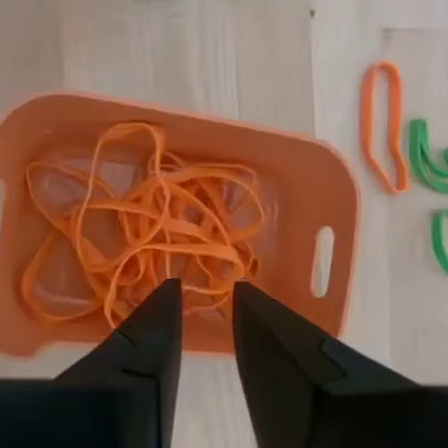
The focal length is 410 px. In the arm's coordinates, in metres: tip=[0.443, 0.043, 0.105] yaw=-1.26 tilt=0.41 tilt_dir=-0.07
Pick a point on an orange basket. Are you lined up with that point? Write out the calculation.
Orange basket: at (9, 299)
Going straight down, the gripper lands at: (164, 267)
Gap right in the picture: about -0.069 m
Gap up in the picture: about -0.012 m
Picture right, in the arm's axes = (cos(yaw), sin(yaw)) = (cos(-1.26), sin(-1.26)) = (0.306, -0.952)
Picture up, in the arm's axes = (-sin(yaw), cos(yaw)) = (0.952, 0.306)
Move = gap right * picture right + gap up * picture up = -0.069 * (0.306, -0.952) + (-0.012) * (0.952, 0.306) = (-0.033, 0.062) m
New position = tip + move = (0.443, 0.043) + (-0.033, 0.062) = (0.410, 0.105) m
Length of the move = sqrt((-0.033)^2 + 0.062^2) = 0.070 m
Lined up (within 0.02 m)? 0.070 >= 0.02, so no
